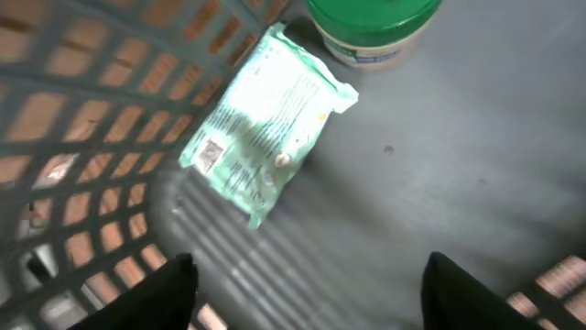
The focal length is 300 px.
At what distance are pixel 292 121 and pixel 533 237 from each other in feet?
0.571

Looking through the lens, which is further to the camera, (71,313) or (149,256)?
(149,256)

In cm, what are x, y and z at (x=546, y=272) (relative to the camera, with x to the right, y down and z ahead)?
(15.5, 6.6, 18.1)

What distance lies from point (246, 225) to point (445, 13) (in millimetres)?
205

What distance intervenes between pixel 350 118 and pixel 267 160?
2.57 inches

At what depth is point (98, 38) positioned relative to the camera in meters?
0.113

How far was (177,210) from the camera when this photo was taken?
0.246 metres

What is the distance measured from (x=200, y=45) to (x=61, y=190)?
0.351 feet

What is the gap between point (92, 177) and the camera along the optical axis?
0.170 meters

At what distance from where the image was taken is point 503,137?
19.0 centimetres

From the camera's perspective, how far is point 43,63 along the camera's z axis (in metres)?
0.104

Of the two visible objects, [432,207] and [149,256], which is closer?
[432,207]

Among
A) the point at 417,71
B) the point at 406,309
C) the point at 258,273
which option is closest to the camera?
the point at 417,71

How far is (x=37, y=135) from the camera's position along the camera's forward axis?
123mm

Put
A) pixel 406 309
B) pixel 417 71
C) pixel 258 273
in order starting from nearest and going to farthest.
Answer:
pixel 417 71 < pixel 406 309 < pixel 258 273

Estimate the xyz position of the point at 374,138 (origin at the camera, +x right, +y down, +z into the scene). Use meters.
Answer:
(0.056, -0.019, 0.209)

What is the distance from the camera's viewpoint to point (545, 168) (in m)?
0.186

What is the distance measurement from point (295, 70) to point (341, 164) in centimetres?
7.3

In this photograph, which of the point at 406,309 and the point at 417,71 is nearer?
the point at 417,71

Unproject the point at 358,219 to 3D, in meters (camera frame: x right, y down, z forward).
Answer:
(0.047, 0.039, 0.218)

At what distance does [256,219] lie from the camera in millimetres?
219

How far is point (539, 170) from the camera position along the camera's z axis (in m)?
0.187

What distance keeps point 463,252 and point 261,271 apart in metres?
0.151
